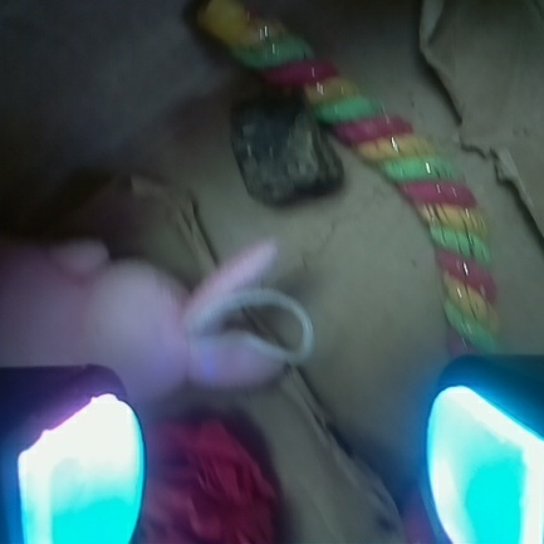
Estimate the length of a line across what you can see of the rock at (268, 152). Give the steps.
Actual size ~ 2.9 cm
Edges: (236, 163), (323, 134)
Size in the image = sqrt((323 - 236)**2 + (163 - 134)**2) = 92 px
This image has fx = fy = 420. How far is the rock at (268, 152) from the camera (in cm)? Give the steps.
Depth = focal length * actual size / size in the image = 420 * 2.9 / 92 = 13.2 cm
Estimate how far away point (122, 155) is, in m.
0.145
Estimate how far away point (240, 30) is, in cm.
13.1
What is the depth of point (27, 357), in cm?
10.9
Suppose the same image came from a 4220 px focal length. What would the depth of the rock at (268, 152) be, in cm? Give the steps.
Depth = focal length * actual size / size in the image = 4220 * 2.9 / 92 = 133.0 cm
